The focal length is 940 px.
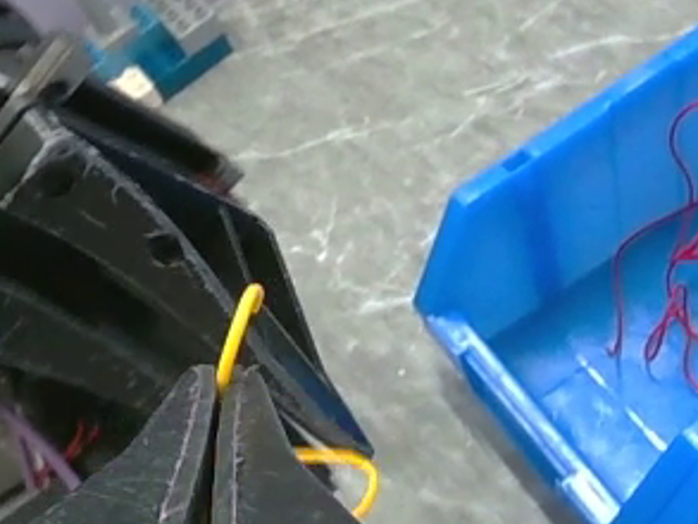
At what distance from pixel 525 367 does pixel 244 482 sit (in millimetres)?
405

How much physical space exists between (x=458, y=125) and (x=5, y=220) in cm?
41.0

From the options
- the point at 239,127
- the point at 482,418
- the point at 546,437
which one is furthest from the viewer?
the point at 239,127

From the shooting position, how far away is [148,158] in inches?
9.29

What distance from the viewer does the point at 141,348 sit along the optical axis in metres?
0.229

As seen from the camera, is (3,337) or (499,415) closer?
(3,337)

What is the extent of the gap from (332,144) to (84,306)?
39.8cm

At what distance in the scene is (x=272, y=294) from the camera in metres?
0.273

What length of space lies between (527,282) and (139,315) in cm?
28.5

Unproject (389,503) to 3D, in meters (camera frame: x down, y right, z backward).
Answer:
(0.120, 0.019, -0.469)

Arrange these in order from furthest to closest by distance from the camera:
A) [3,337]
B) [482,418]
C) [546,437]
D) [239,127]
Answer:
[239,127] → [482,418] → [546,437] → [3,337]

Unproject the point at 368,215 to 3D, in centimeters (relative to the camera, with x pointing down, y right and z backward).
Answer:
(-2.8, 1.0, -56.8)

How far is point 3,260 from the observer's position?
8.42 inches

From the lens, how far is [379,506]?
469 mm

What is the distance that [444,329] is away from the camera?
17.74 inches

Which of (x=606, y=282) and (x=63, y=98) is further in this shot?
(x=606, y=282)

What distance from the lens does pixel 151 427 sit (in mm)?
113

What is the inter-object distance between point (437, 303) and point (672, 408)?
121mm

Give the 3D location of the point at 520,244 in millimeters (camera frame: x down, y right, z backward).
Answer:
(-8, 80, -454)

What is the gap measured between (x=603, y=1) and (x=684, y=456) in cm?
35.9

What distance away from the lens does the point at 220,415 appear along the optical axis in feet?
0.399

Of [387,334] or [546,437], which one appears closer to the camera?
[546,437]

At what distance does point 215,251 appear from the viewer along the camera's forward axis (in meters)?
0.259
